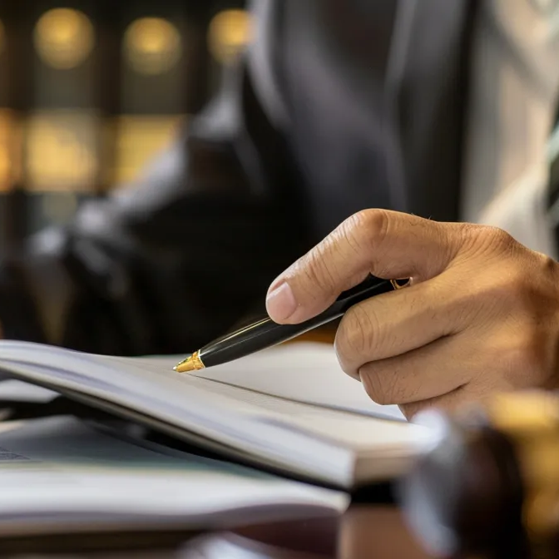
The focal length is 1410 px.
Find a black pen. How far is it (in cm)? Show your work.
Location: (279, 333)
Edge pixels: (172, 368), (402, 282)
Apparent size = √((402 - 172)² + (368 - 282)²) = 246 px
Real size ≈ 8.7 cm
Depth = focal length × real size / apparent size = 1410 × 8.7 / 246 = 49.9 cm
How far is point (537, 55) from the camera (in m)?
0.923
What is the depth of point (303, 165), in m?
1.114
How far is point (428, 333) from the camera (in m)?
0.483
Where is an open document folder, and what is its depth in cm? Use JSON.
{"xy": [151, 393], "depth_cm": 43.9}
